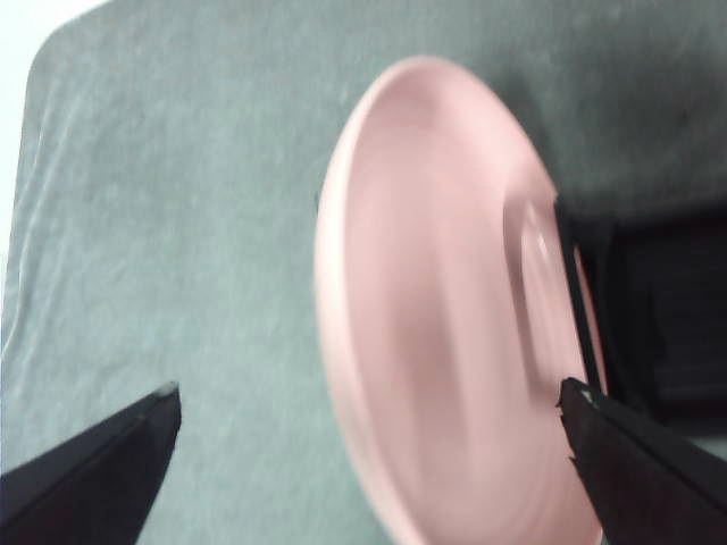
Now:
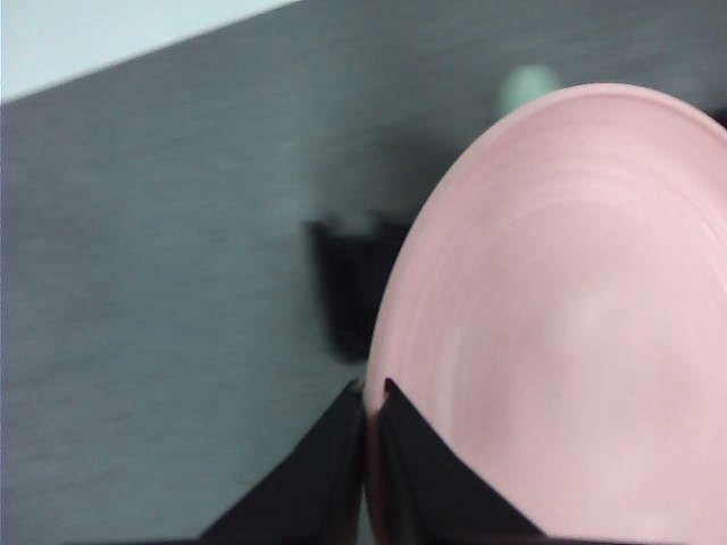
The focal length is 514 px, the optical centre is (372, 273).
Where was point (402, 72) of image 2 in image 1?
out of view
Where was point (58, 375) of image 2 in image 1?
[133, 362]
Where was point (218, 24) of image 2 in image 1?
out of view
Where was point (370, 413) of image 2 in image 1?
on the gripper
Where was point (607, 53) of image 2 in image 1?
out of view
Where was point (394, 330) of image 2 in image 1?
moved
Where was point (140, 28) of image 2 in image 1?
out of view
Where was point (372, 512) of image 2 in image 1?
on the gripper
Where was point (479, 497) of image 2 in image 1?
on the gripper
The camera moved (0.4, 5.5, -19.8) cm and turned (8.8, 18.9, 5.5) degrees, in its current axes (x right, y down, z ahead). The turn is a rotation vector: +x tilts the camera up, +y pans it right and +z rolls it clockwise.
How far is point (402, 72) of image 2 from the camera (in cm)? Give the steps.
Same point in image 1: out of view, so can't triangulate
Estimated depth ≈ 59.0 cm
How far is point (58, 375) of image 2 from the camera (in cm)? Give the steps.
Same point in image 1: (133, 362)
Lens distortion: small
With the camera's turn undone = (133, 362) rotated by (-8.8, -18.9, -5.5) degrees = (-124, 522)
Disparity in x = -124 - 58 = -182 px
Pixels from centre = -124 - 372 = -496 px
Depth = (focal length · move right - pixels from centre · move ahead) / disparity = (514 · 0.4 - (-496) · (-19.8)) / (-182) = (205.6 - 9820.8) / (-182) = -9615.2 / (-182) = 52.8 cm
